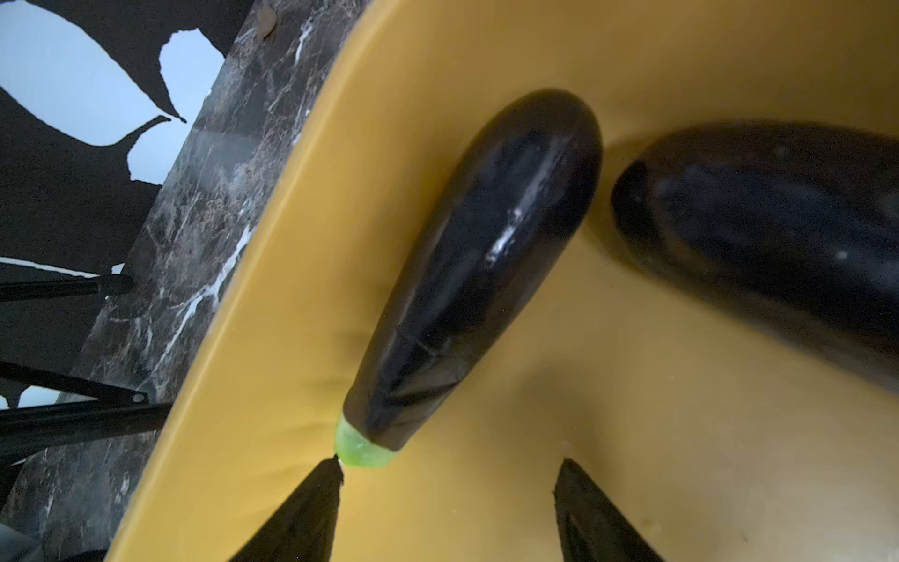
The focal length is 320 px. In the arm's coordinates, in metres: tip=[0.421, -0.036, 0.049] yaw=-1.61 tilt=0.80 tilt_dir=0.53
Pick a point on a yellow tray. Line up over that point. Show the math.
Yellow tray: at (738, 443)
Spot straight below the gripper: (486, 442)
Error right in the image: about 0.077 m
Error up in the image: about 0.009 m
Image right, in the arm's axes = (cos(yaw), sin(yaw)) = (cos(-1.61), sin(-1.61)) = (-0.039, -0.999)
Image up, in the arm's axes = (-sin(yaw), cos(yaw)) = (0.999, -0.039)
Move = error right * image right + error up * image up = 0.077 * (-0.039, -0.999) + 0.009 * (0.999, -0.039) = (0.006, -0.077) m
New position = tip + move = (0.421, -0.036) + (0.006, -0.077) = (0.427, -0.113) m
Length of the move = sqrt(0.006^2 + (-0.077)^2) = 0.077 m
Lined up before the move (within 0.02 m)? 0.077 >= 0.02, so no
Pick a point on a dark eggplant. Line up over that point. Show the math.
Dark eggplant: at (756, 211)
Spot straight below the gripper: (486, 442)
Error right in the image: about 0.078 m
Error up in the image: about 0.062 m
Image right, in the arm's axes = (cos(yaw), sin(yaw)) = (cos(-1.61), sin(-1.61)) = (-0.039, -0.999)
Image up, in the arm's axes = (-sin(yaw), cos(yaw)) = (0.999, -0.039)
Move = error right * image right + error up * image up = 0.078 * (-0.039, -0.999) + 0.062 * (0.999, -0.039) = (0.059, -0.080) m
New position = tip + move = (0.421, -0.036) + (0.059, -0.080) = (0.480, -0.116) m
Length of the move = sqrt(0.059^2 + (-0.080)^2) = 0.099 m
Lined up before the move (within 0.02 m)? 0.099 >= 0.02, so no
